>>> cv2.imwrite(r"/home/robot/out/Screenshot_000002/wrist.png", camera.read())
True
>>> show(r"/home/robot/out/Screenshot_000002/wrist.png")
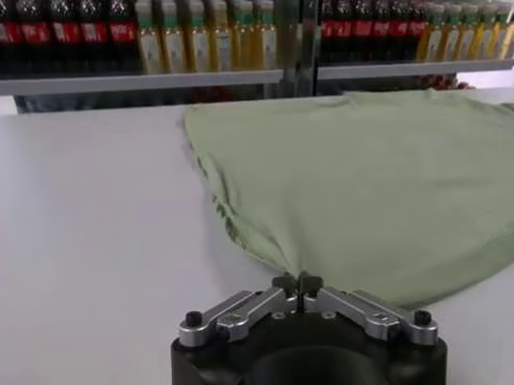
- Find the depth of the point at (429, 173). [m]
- 0.394 m
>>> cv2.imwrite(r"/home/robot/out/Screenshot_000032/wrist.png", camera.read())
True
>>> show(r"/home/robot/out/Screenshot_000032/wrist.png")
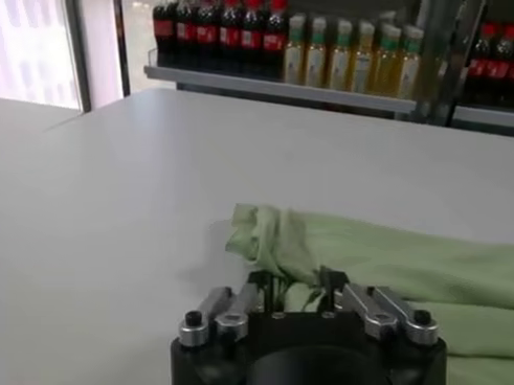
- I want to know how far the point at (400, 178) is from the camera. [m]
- 0.403 m
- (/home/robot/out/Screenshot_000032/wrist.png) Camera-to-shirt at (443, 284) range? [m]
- 0.244 m
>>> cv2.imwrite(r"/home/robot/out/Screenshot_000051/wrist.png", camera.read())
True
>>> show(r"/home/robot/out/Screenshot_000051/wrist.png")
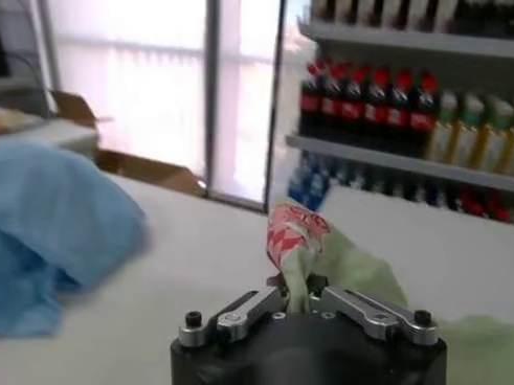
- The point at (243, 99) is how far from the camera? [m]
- 1.932 m
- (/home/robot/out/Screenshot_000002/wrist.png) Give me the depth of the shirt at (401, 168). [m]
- 0.407 m
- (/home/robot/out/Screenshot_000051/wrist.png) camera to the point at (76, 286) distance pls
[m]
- 0.364 m
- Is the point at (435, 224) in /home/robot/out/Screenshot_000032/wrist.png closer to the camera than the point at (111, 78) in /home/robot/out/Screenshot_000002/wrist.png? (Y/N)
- Y
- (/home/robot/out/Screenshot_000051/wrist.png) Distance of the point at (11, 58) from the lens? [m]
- 2.355 m
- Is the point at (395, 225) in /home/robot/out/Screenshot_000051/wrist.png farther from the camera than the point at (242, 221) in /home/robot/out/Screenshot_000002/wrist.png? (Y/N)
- Y
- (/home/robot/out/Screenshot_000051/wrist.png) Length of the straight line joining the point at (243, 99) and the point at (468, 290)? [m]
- 1.696 m
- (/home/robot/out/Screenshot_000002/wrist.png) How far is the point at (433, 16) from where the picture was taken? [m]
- 1.178 m
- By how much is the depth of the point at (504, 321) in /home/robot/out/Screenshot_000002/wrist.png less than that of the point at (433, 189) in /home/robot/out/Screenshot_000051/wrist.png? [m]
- 0.992 m
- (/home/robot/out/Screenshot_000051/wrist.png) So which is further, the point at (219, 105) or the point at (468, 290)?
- The point at (219, 105)
